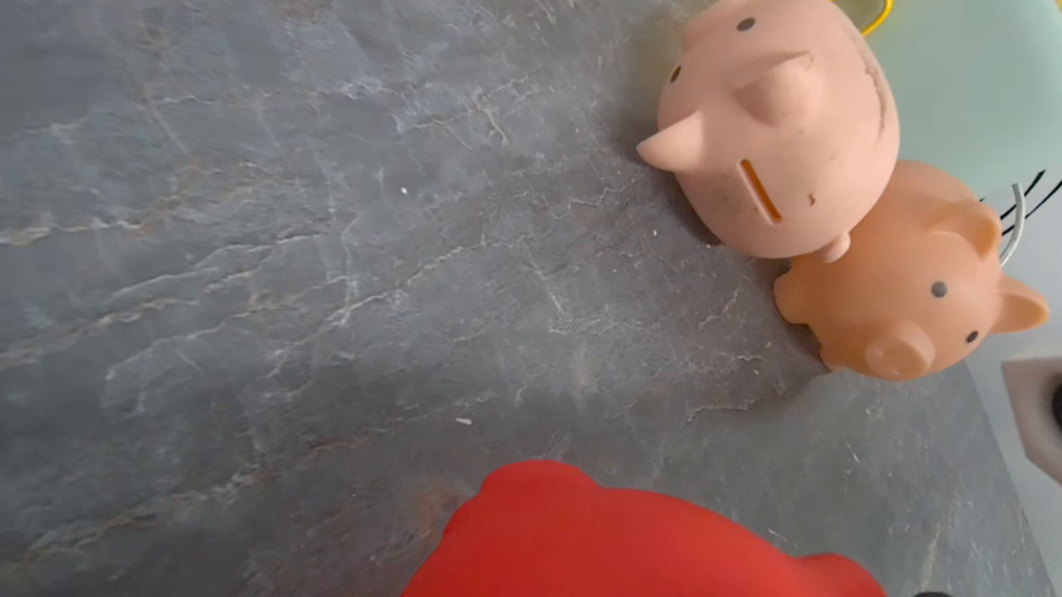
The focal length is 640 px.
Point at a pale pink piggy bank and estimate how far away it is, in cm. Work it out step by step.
Pixel: (778, 111)
Edge pixels: (667, 81), (892, 165)
Apparent size = √((892 - 667)² + (165 - 81)²) = 240 px
Real size ≈ 10.5 cm
Distance = focal length · real size / apparent size = 640 · 10.5 / 240 = 28.0 cm
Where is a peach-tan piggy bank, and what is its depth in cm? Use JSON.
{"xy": [918, 295], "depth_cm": 31.4}
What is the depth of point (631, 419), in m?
0.249
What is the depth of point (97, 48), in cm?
15.5
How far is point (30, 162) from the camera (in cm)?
13.8
